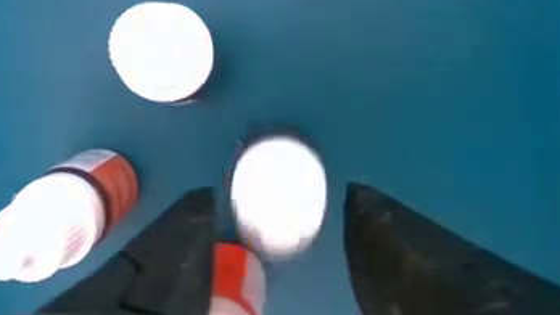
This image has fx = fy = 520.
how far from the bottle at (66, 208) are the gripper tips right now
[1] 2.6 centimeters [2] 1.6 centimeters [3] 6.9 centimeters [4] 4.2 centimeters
[4]

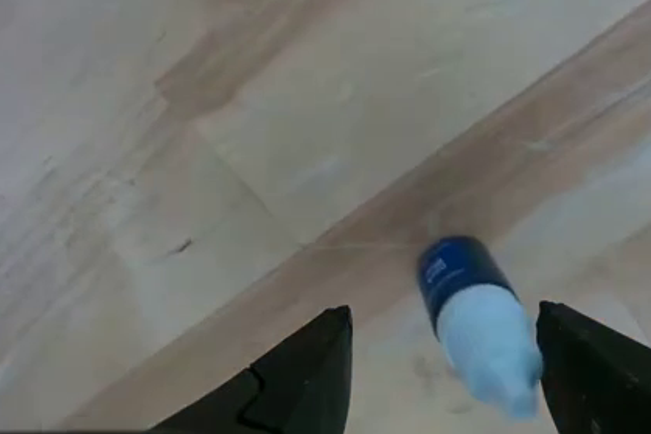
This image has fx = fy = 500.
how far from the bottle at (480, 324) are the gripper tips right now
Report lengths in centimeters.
1.3 centimeters

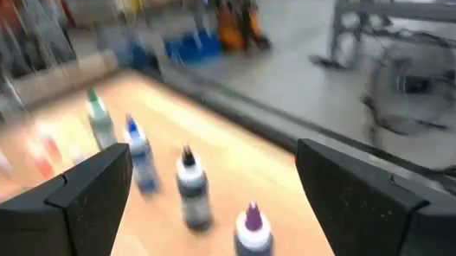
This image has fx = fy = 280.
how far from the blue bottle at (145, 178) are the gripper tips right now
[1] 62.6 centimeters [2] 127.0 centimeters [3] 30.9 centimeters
[3]

